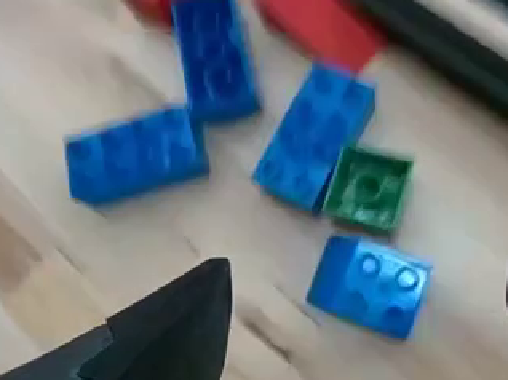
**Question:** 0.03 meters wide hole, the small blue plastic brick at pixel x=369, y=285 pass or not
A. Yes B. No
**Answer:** B.

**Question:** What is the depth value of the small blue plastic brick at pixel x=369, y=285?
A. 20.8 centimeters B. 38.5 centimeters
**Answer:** A.

